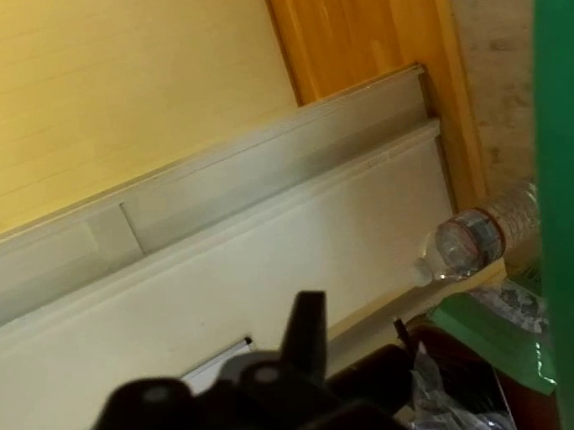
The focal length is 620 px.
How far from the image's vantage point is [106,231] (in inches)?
69.37

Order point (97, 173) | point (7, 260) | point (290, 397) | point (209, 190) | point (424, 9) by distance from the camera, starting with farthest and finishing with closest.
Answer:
point (97, 173), point (424, 9), point (209, 190), point (7, 260), point (290, 397)

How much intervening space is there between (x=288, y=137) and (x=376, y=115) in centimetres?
36.9

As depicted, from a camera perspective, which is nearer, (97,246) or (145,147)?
(97,246)

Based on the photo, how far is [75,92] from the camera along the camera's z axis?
2.711 metres

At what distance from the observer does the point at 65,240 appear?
172.2 centimetres

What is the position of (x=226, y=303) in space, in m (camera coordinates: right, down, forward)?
(-0.184, 0.275, 1.945)

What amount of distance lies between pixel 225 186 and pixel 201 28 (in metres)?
1.249

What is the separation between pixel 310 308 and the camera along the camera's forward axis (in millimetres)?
143

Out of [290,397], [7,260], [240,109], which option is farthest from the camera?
[240,109]

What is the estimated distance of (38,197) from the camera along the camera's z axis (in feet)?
8.851

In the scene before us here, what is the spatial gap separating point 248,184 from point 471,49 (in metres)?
1.330

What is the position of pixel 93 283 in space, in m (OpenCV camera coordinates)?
(-0.513, 0.188, 1.739)

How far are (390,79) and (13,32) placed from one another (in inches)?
57.72

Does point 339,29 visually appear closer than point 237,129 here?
Yes

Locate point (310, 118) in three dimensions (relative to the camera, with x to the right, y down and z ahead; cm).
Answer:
(8.0, -31.8, 206.3)

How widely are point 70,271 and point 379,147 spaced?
109.0cm

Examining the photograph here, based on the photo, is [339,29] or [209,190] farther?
[339,29]

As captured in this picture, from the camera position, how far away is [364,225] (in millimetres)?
2188

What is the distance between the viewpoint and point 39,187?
8.834 ft

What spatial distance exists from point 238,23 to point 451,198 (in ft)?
4.369

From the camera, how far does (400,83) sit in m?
2.238

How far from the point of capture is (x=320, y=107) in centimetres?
207.9
